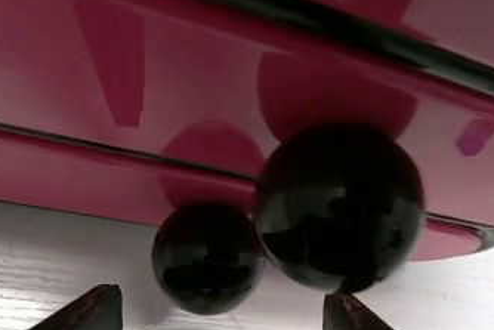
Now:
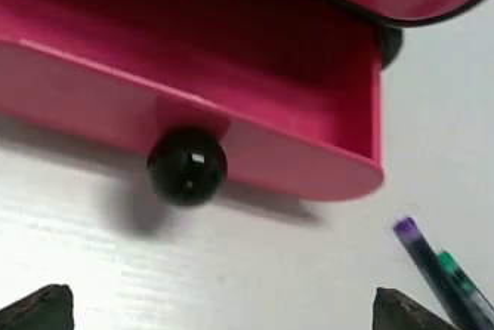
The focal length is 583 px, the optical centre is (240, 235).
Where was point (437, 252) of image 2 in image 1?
out of view
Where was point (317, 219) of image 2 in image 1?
out of view
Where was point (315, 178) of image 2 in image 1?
out of view
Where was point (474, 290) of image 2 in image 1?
out of view
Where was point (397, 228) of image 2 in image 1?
out of view
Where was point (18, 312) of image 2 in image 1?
on the gripper
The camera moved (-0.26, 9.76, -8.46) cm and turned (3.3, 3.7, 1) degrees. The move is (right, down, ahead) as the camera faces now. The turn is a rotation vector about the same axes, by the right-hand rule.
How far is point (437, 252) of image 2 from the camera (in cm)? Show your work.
Same point in image 1: out of view, so can't triangulate
Depth by eye ~ 32.7 cm
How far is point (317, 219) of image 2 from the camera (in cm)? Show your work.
Same point in image 1: out of view, so can't triangulate
Depth by eye ~ 29.0 cm
